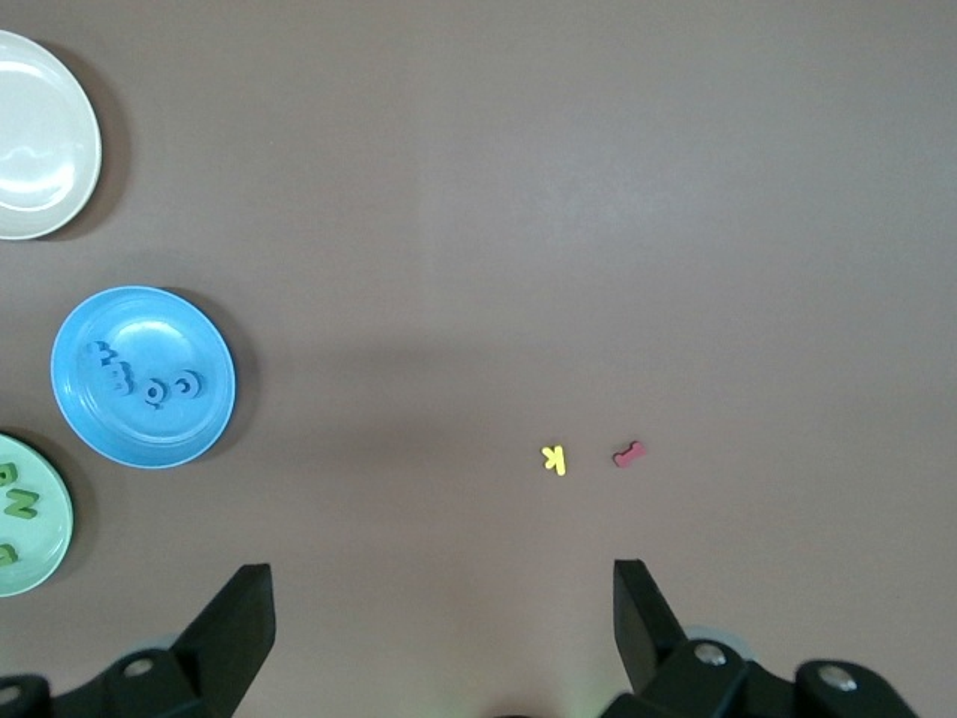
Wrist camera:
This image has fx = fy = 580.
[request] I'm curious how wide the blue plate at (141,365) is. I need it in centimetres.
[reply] 19.6
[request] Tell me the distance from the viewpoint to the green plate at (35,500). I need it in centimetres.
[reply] 65.4
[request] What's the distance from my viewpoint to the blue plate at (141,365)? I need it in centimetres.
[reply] 62.6
